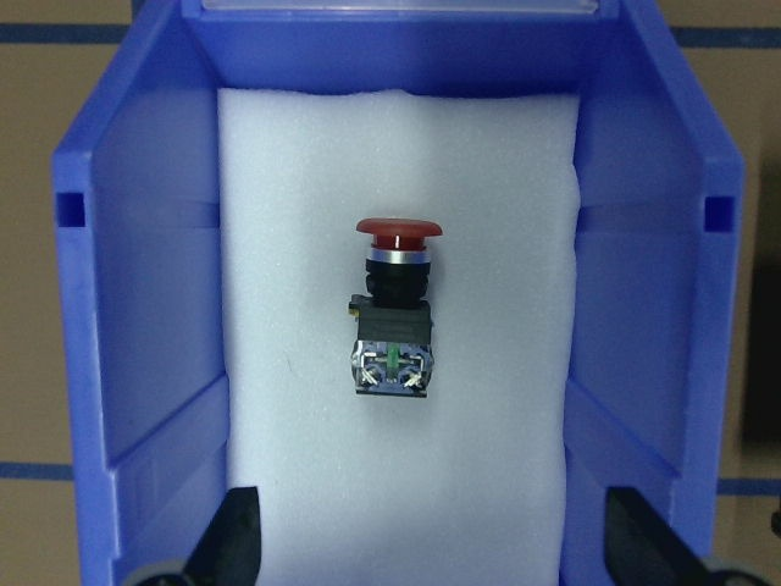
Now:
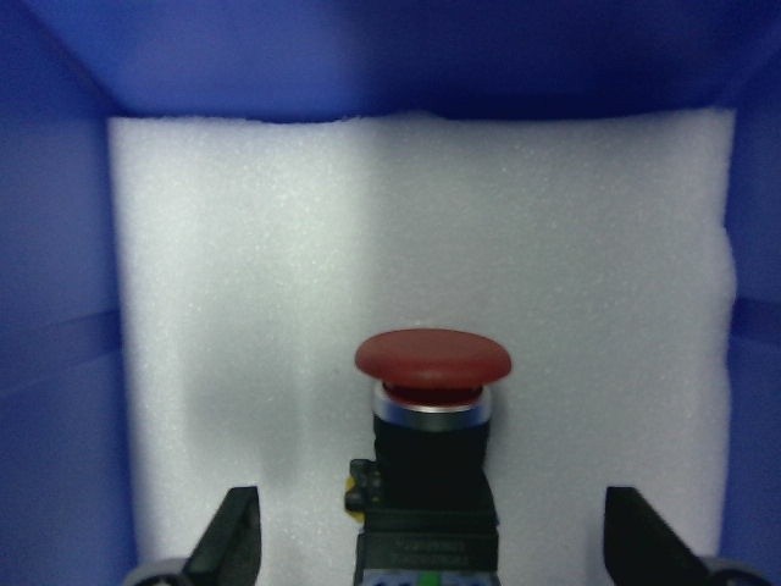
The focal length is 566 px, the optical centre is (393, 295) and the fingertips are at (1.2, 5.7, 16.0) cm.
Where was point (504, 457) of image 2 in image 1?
[442, 298]
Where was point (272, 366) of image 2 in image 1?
[308, 240]
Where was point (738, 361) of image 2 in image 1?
[581, 246]
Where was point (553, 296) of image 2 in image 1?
[472, 203]
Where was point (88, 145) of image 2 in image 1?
[207, 105]
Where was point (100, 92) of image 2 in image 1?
[215, 72]
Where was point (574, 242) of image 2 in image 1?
[485, 171]
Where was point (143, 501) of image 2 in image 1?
[229, 320]
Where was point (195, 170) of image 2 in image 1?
[267, 121]
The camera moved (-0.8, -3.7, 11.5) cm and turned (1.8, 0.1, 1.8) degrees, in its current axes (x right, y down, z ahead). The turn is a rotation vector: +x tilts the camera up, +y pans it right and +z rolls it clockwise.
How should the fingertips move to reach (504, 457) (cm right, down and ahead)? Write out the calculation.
Same point in image 1: (442, 298)
Lens distortion: small
With the camera's turn undone = (442, 298) rotated by (-1.8, -0.1, -1.8) degrees = (441, 314)
Parallax in y = 314 - 457 = -143 px
Pixels from centre = 314 - 295 = 19 px
Depth = (focal length * move down - pixels from centre * move ahead) / parallax = (566 * (-3.7) - 19 * 11.5) / (-143) = (-2094.2 - 218.5) / (-143) = -2312.7 / (-143) = 16.2 cm
Right of the camera = (x - centre x) * depth / focal length = (504 - 393) * 16.2 / 566 = 3.2 cm
Down from the camera = (y - centre y) * depth / focal length = (457 - 295) * 16.2 / 566 = 4.6 cm
From the fingertips = (right, down, depth) - fingertips = (3.2, 4.6, 16.2) - (1.2, 5.7, 16.0) = (2.0, -1.1, 0.2) cm
Is that point where the fingertips would close? maybe
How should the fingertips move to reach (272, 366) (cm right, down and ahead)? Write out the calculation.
Same point in image 1: (308, 240)
Lens distortion: small
With the camera's turn undone = (308, 240) rotated by (-1.8, -0.1, -1.8) degrees = (306, 261)
Parallax in y = 261 - 366 = -105 px
Pixels from centre = 261 - 295 = -34 px
Depth = (focal length * move down - pixels from centre * move ahead) / parallax = (566 * (-3.7) - (-34) * 11.5) / (-105) = (-2094.2 - (-391)) / (-105) = -1703.2 / (-105) = 16.2 cm
Right of the camera = (x - centre x) * depth / focal length = (272 - 393) * 16.2 / 566 = -3.5 cm
Down from the camera = (y - centre y) * depth / focal length = (366 - 295) * 16.2 / 566 = 2.0 cm
From the fingertips = (right, down, depth) - fingertips = (-3.5, 2.0, 16.2) - (1.2, 5.7, 16.0) = (-4.7, -3.7, 0.2) cm
Is that point where the fingertips would close? no
